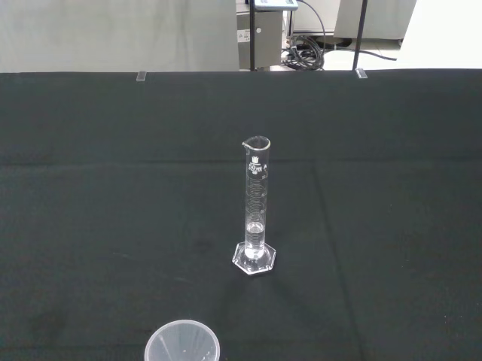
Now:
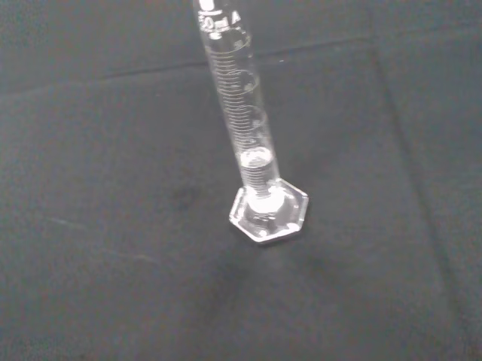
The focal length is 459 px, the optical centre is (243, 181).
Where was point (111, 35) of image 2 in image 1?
[141, 128]
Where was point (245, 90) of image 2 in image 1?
[261, 196]
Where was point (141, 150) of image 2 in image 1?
[171, 213]
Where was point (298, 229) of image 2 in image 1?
[270, 269]
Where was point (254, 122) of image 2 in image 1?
[261, 210]
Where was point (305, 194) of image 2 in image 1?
[274, 250]
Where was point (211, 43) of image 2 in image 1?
[251, 175]
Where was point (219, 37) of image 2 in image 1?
[256, 173]
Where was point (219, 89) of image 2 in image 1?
[248, 193]
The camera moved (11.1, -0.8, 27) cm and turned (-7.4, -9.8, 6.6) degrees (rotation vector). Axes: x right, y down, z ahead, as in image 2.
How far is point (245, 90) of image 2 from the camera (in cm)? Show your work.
Match in image 1: (261, 196)
Lens distortion: small
With the camera's turn undone = (261, 196) rotated by (7.4, 9.8, -6.6) degrees = (339, 129)
Disparity in x = 339 - 245 = 94 px
Pixels from centre = 339 - 243 = 96 px
Depth = (focal length · move right - pixels from centre · move ahead) / disparity = (459 · 11.1 - 96 · 27) / 94 = (5094.9 - 2592) / 94 = 2502.9 / 94 = 26.6 cm
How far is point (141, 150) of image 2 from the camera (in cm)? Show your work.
Match in image 1: (171, 213)
Lens distortion: small
With the camera's turn undone = (171, 213) rotated by (7.4, 9.8, -6.6) degrees = (251, 157)
Disparity in x = 251 - 141 = 110 px
Pixels from centre = 251 - 243 = 8 px
Depth = (focal length · move right - pixels from centre · move ahead) / disparity = (459 · 11.1 - 8 · 27) / 110 = (5094.9 - 216) / 110 = 4878.9 / 110 = 44.4 cm
